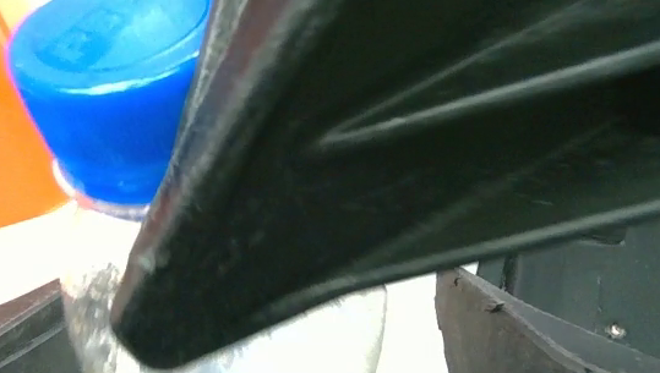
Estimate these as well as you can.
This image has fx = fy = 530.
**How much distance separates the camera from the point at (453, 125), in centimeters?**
I'd say 6.0 centimeters.

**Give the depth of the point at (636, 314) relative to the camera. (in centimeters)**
It's roughly 40.6 centimeters from the lens.

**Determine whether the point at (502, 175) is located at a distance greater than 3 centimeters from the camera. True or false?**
true

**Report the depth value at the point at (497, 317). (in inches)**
The camera is 4.1 inches from the point at (497, 317).

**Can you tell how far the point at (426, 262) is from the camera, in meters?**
Close to 0.070 meters.

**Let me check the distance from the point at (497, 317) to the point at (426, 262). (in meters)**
0.043 meters or so.

